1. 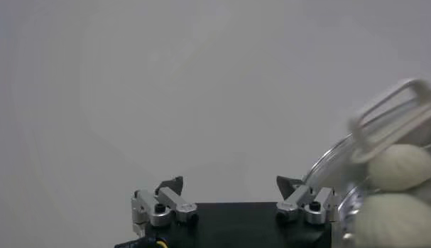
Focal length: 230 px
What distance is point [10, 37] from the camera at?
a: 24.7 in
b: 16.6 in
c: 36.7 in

a

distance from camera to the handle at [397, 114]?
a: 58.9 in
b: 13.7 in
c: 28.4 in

b

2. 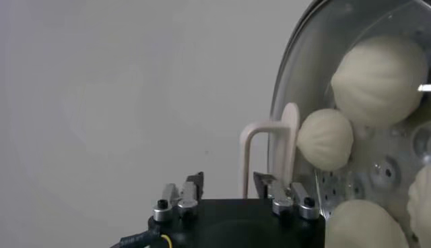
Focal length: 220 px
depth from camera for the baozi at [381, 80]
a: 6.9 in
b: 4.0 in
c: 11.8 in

a

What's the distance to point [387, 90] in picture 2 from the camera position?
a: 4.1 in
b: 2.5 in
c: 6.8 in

c

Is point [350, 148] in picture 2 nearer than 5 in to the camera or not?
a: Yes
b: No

b

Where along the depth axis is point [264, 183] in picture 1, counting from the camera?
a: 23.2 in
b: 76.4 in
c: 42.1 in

a

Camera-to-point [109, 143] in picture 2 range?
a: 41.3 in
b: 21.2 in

b

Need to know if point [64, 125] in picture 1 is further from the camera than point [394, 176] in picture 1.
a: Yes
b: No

a

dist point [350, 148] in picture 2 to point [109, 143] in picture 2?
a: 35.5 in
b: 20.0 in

b

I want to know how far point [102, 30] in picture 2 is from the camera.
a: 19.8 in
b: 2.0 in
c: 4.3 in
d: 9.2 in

a

